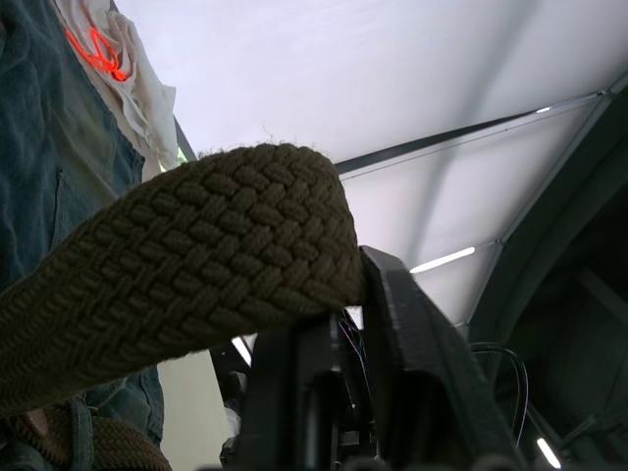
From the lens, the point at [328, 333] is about 6 centimetres away.
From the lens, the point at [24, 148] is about 26 centimetres away.
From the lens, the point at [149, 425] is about 32 centimetres away.
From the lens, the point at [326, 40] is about 102 centimetres away.
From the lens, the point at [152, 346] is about 7 centimetres away.
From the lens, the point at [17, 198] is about 23 centimetres away.
